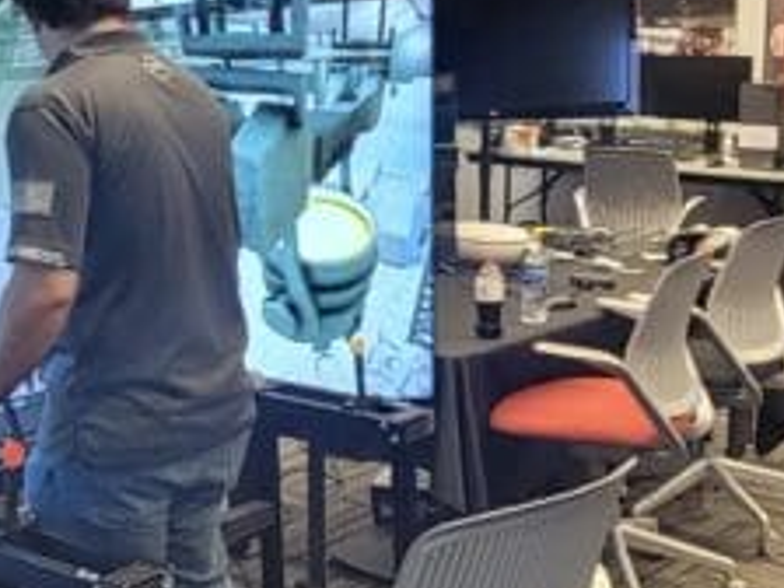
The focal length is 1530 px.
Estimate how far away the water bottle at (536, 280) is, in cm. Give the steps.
Edge pixels: (536, 235), (533, 324)
Actual span ≈ 22.6 cm
Span in the image = √((536 - 533)² + (324 - 235)²) = 89 px
Depth = focal length · actual span / span in the image = 1530 · 22.6 / 89 = 388.5 cm
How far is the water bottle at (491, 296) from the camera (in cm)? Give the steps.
Edge pixels: (489, 261), (489, 340)
Actual span ≈ 18.4 cm
Span in the image = 340 - 261 = 79 px
Depth = focal length · actual span / span in the image = 1530 · 18.4 / 79 = 356.4 cm
